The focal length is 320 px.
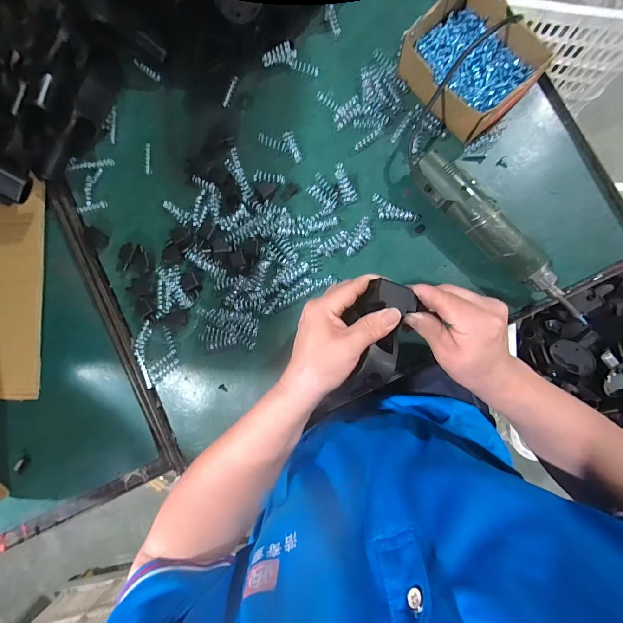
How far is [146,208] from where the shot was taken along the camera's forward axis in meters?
0.44

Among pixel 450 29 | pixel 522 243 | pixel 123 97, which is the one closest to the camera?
pixel 522 243

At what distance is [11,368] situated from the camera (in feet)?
1.40

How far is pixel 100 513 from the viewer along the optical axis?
1.27m

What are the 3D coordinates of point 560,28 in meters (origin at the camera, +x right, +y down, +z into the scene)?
(0.548, -0.622, 0.730)

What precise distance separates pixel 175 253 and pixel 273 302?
14.3 cm

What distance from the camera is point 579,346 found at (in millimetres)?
796

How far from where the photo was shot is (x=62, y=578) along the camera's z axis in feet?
3.83

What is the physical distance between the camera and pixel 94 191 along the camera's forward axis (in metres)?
0.44

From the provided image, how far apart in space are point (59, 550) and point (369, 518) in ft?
5.04

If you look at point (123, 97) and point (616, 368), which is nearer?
point (123, 97)

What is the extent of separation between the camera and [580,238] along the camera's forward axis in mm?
402

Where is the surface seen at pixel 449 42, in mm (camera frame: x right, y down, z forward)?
(167, -325, 400)

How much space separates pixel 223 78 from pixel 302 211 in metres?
0.21

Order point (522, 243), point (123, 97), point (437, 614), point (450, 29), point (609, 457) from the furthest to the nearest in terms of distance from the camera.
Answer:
point (123, 97) > point (450, 29) > point (522, 243) > point (609, 457) > point (437, 614)

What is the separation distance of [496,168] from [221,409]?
0.46 meters

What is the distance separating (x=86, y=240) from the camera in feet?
1.42

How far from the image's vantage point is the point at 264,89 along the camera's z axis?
1.446 ft

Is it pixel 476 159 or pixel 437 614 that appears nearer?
pixel 437 614

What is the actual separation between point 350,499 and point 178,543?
15.7 centimetres

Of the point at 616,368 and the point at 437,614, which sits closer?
the point at 437,614

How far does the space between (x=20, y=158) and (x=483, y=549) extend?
1.991 feet

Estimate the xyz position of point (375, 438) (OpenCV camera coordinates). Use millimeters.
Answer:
(72, 142, 358)
